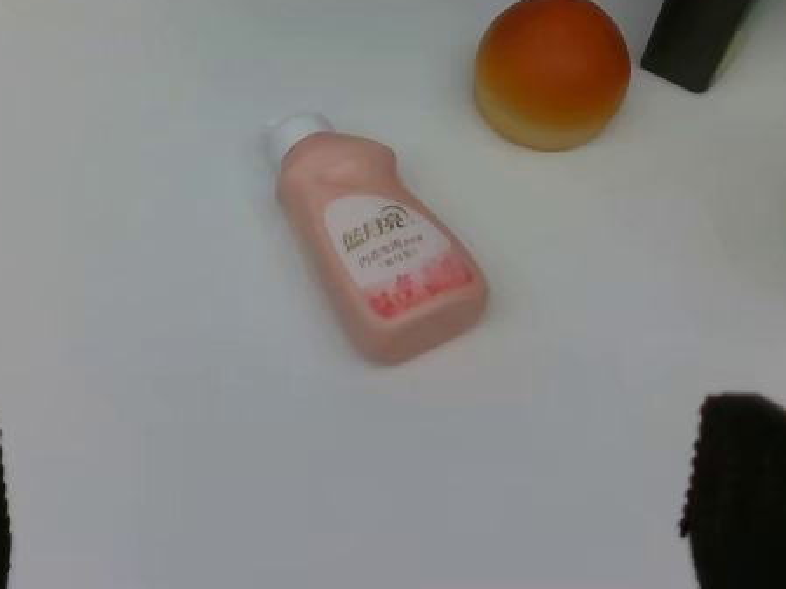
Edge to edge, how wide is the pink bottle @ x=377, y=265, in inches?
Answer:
2.0 in or so.
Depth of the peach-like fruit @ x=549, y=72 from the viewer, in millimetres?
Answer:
The camera is 448 mm from the peach-like fruit @ x=549, y=72.
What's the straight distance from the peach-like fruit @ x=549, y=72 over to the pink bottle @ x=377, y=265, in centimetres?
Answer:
11.7 cm or so.
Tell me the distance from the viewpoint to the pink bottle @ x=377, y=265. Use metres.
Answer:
It's roughly 0.405 m from the lens.
